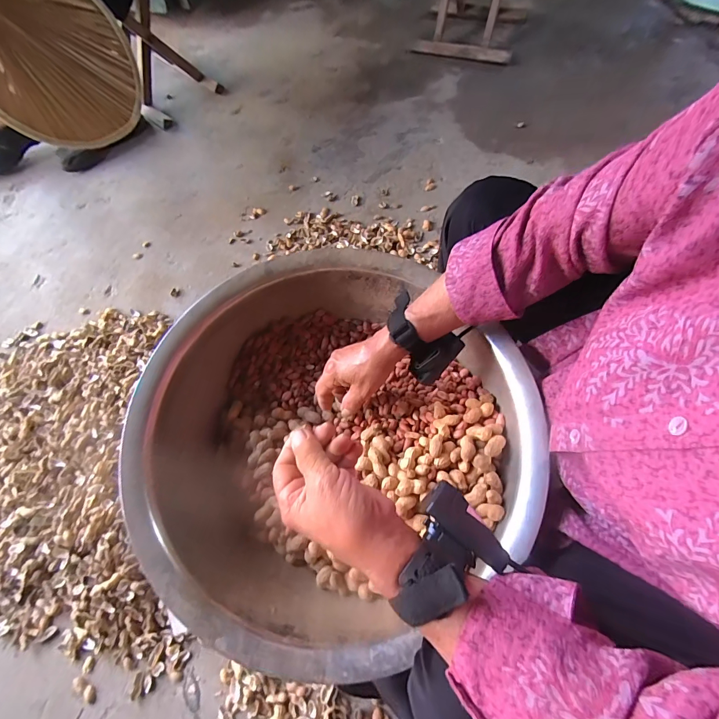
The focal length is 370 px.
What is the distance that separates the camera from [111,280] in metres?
0.861

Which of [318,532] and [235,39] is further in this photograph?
[235,39]

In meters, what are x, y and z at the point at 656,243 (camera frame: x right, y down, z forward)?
(0.202, -0.079, 0.249)

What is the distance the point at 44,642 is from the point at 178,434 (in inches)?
20.05

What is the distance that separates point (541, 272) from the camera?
338 millimetres

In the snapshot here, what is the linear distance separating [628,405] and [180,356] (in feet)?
1.517

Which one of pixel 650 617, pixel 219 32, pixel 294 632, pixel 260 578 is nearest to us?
pixel 650 617

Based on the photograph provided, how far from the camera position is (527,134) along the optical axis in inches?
33.39

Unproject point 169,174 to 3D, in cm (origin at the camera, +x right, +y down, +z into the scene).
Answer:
(-50.6, -49.2, 97.1)

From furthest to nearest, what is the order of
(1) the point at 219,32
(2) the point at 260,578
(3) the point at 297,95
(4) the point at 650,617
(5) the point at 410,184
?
(1) the point at 219,32 → (3) the point at 297,95 → (5) the point at 410,184 → (2) the point at 260,578 → (4) the point at 650,617

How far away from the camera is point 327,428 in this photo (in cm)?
31.5

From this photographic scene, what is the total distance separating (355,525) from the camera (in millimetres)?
244

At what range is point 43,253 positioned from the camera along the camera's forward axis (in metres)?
0.882

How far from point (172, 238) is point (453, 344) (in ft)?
2.590

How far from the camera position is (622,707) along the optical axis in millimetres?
193

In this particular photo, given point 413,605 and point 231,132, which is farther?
point 231,132

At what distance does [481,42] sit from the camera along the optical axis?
0.845 meters

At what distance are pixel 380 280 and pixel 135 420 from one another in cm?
34.1

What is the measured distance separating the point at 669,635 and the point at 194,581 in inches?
15.53

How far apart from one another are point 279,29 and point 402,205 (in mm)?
672

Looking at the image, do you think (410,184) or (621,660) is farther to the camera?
(410,184)

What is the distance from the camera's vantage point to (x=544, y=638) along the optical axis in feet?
0.721

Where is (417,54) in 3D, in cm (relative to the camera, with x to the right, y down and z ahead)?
(14.5, -76.8, 92.1)
